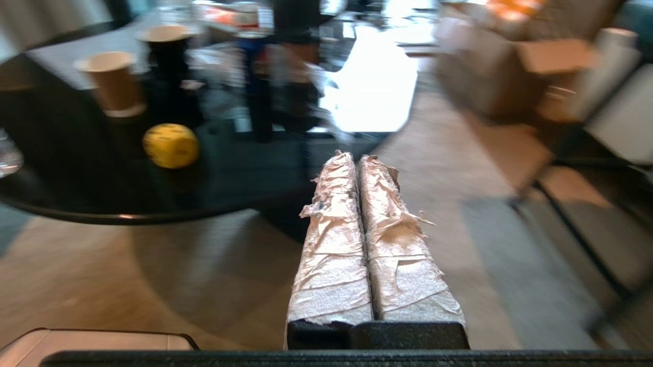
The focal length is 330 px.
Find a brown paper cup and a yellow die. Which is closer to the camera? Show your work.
Brown paper cup: at (105, 67), depth ≈ 54.0 cm
Yellow die: at (171, 144), depth ≈ 47.0 cm
Compare the depths: 47.0 < 54.0
Closer: yellow die
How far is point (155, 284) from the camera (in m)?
0.832
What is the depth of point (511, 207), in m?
1.053
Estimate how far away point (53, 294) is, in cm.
80.7
